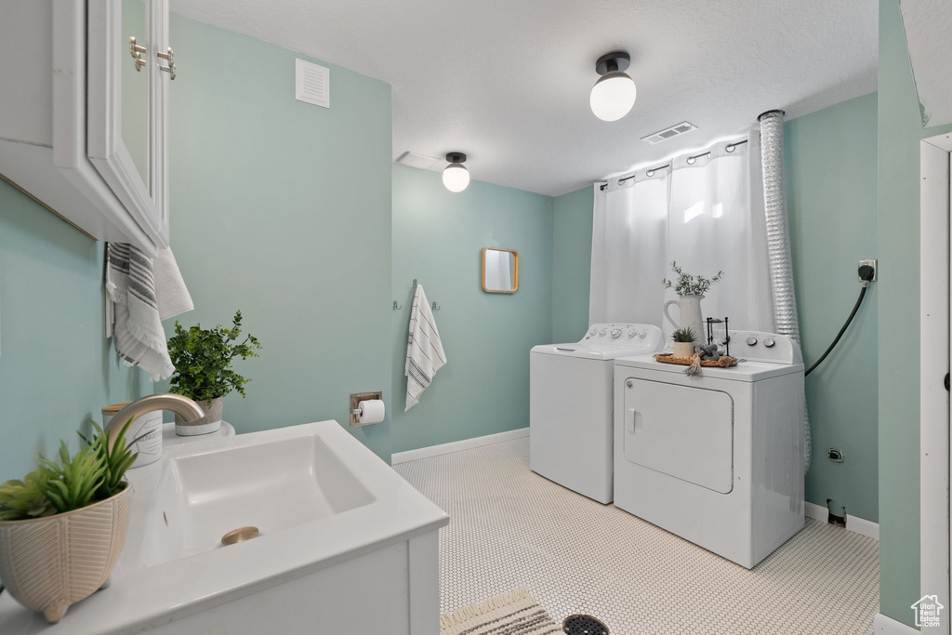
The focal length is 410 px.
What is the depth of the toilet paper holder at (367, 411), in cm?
181.4
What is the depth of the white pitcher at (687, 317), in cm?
226.4
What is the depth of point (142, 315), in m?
0.957
